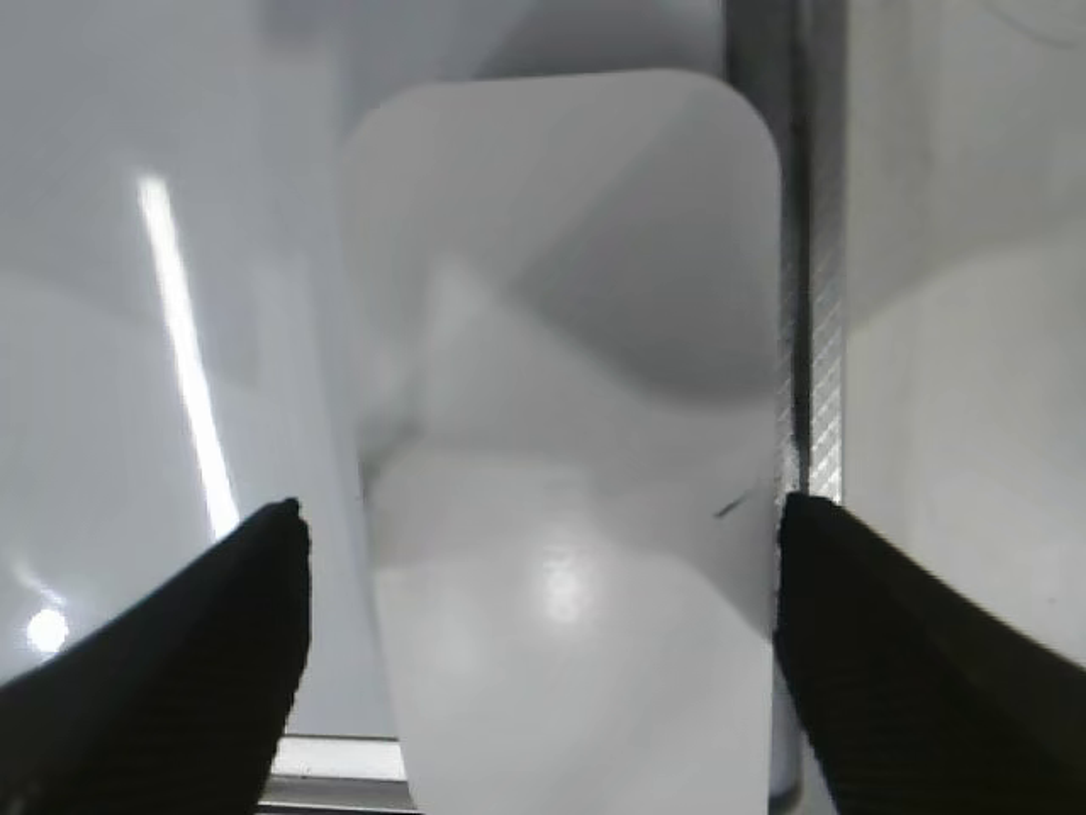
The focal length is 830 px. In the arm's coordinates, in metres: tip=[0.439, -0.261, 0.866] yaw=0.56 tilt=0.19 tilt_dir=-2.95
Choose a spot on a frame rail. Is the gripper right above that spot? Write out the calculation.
Frame rail: pixel (808, 253)
Going straight down, the gripper lands at: (539, 549)
Error right in the picture ≈ 0.039 m
Error up in the picture ≈ 0.037 m
Picture right, in the arm's axes = (cos(yaw), sin(yaw)) = (cos(0.56), sin(0.56)) = (0.847, 0.531)
Picture up, in the arm's axes = (-sin(yaw), cos(yaw)) = (-0.531, 0.847)
Move = error right · picture right + error up · picture up = 0.039 · (0.847, 0.531) + 0.037 · (-0.531, 0.847) = (0.013, 0.052) m
New position = tip + move = (0.439, -0.261) + (0.013, 0.052) = (0.452, -0.209) m
Length of the move = √(0.013² + 0.052²) = 0.054 m
Lined up (within 0.02 m)? 0.054 ≥ 0.02, so no
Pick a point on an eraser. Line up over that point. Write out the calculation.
Eraser: pixel (560, 425)
Going straight down, the gripper lands at: (539, 549)
Error right in the picture ≈ 0.003 m
Error up in the picture ≈ 0.020 m
Picture right, in the arm's axes = (cos(yaw), sin(yaw)) = (cos(0.56), sin(0.56)) = (0.847, 0.531)
Picture up, in the arm's axes = (-sin(yaw), cos(yaw)) = (-0.531, 0.847)
Move = error right · picture right + error up · picture up = 0.003 · (0.847, 0.531) + 0.020 · (-0.531, 0.847) = (-0.008, 0.019) m
New position = tip + move = (0.439, -0.261) + (-0.008, 0.019) = (0.431, -0.242) m
Length of the move = √((-0.008)² + 0.019²) = 0.021 m
Lined up to begin with (within 0.02 m)? 0.021 ≥ 0.02, so no
